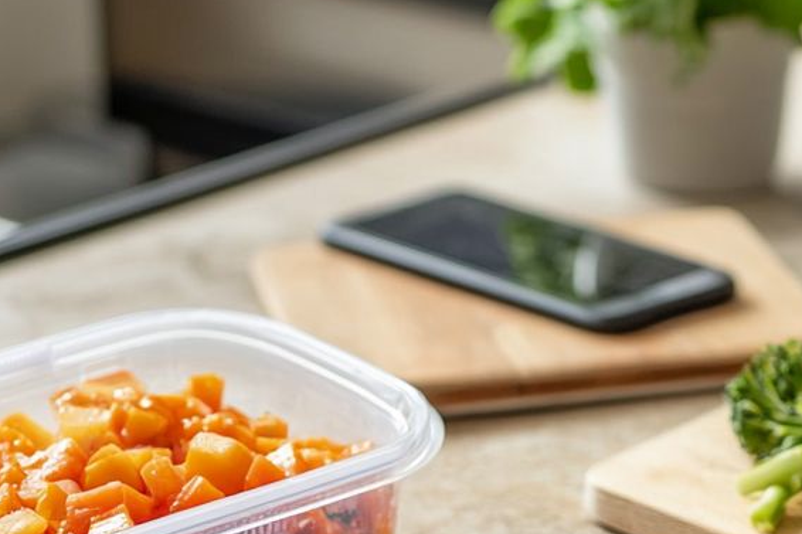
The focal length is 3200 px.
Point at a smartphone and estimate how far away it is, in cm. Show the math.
Location: (532, 259)
Edges: (336, 221), (730, 298)
Size in pixels = sqrt((730 - 336)^2 + (298 - 221)^2) = 401 px
True size: about 14.6 cm
Depth = focal length * true size / size in pixels = 3200 * 14.6 / 401 = 116.5 cm
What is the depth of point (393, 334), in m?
1.108
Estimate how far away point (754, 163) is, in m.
1.305
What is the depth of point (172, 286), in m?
1.200
